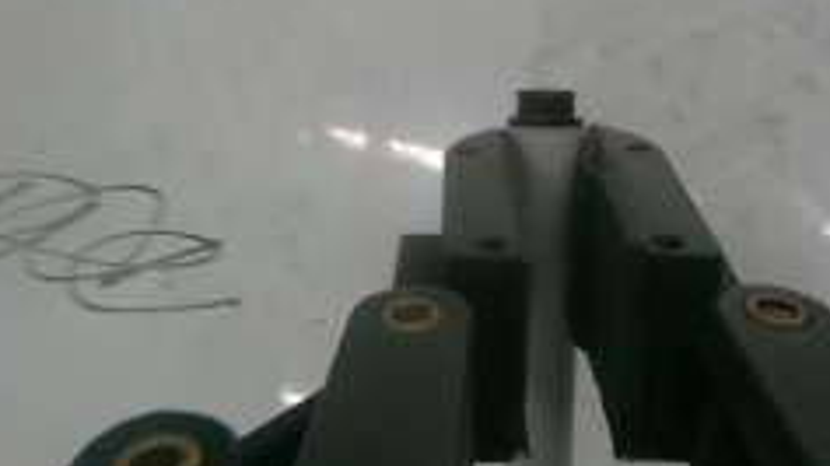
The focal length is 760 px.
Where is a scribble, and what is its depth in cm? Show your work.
Location: (12, 211)
Endpoints: (42, 278), (57, 177)
Apparent size = sqrt((57 - 42)**2 + (278 - 177)**2) = 102 px
Physical size ~ 2.7 cm
Distance = focal length * physical size / apparent size = 760 * 2.7 / 102 = 20.1 cm
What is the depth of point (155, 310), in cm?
18.7
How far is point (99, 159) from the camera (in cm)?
20.2
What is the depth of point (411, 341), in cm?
6.7
